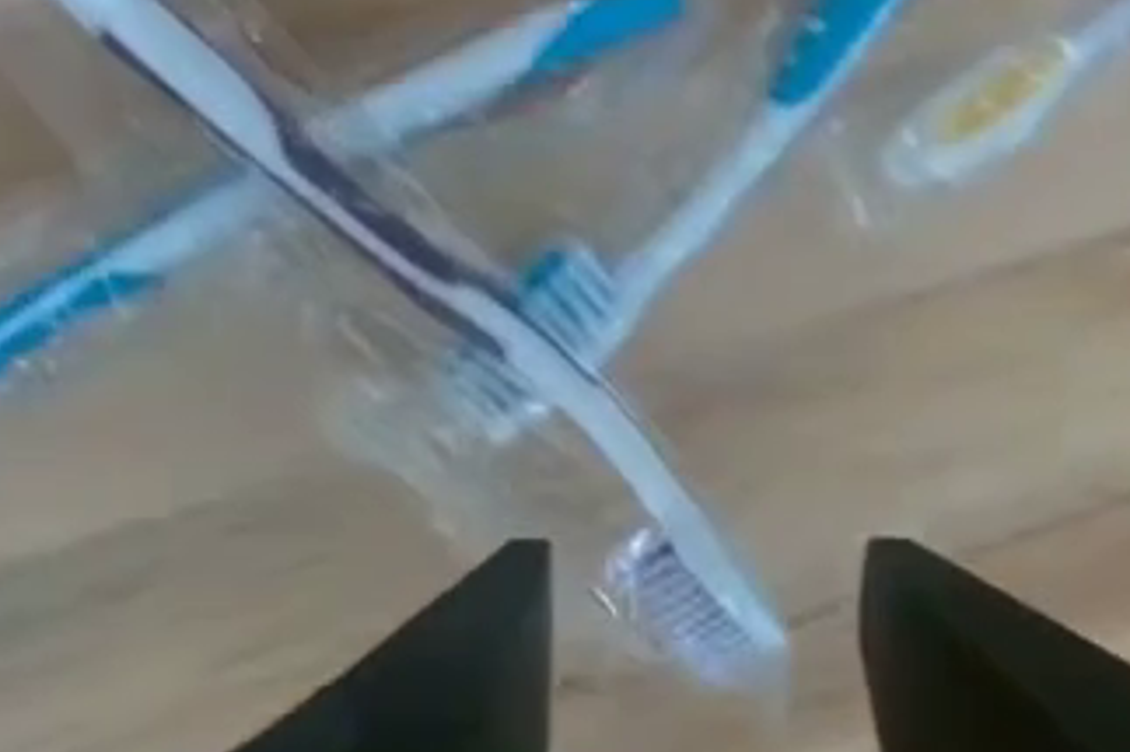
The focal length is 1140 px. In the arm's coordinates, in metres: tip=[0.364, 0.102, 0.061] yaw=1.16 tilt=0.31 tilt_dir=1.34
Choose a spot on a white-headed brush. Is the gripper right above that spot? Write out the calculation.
White-headed brush: pixel (414, 260)
Spot straight below the gripper: (552, 372)
Gap right in the picture ~ -0.020 m
Gap up in the picture ~ 0.019 m
Picture right, in the arm's axes = (cos(yaw), sin(yaw)) = (cos(1.16), sin(1.16)) = (0.399, 0.917)
Picture up, in the arm's axes = (-sin(yaw), cos(yaw)) = (-0.917, 0.399)
Move = gap right * picture right + gap up * picture up = -0.020 * (0.399, 0.917) + 0.019 * (-0.917, 0.399) = (-0.025, -0.011) m
New position = tip + move = (0.364, 0.102) + (-0.025, -0.011) = (0.339, 0.091) m
Length of the move = sqrt((-0.025)**2 + (-0.011)**2) = 0.027 m
Lined up (within 0.02 m)? 0.027 >= 0.02, so no
